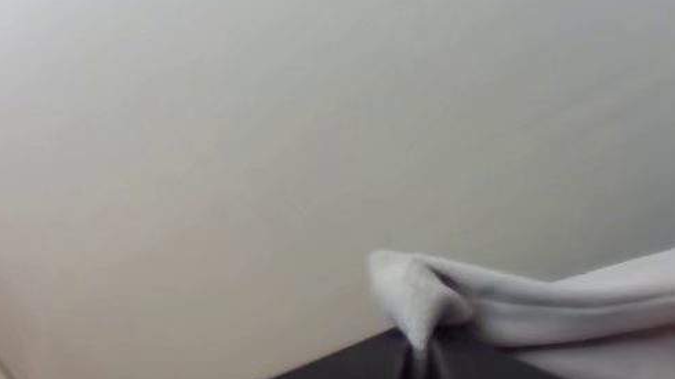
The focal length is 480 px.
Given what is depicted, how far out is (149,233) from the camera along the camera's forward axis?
1.379ft

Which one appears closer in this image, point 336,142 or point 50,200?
point 336,142

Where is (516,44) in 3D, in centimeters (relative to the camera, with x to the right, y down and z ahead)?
(12.9, -10.9, 32.3)

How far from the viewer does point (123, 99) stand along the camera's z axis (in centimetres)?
39.3

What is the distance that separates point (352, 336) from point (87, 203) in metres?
0.29

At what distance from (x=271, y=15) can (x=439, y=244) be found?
22.4cm

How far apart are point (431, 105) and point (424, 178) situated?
5.6cm

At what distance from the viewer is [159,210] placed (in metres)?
0.41

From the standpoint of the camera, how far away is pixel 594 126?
0.32 m

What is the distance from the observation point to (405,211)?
36.9 centimetres

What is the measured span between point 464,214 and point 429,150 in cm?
5.7

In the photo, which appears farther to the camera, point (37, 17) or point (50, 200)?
point (50, 200)

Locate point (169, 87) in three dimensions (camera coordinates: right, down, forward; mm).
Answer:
(-145, -86, 382)

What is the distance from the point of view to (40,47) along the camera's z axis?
0.40 m

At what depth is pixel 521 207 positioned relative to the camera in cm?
35.0

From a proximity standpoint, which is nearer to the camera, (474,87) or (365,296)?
(474,87)

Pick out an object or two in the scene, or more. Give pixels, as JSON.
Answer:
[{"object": "shirt", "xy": [671, 292]}]

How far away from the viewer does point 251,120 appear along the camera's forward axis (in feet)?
1.23
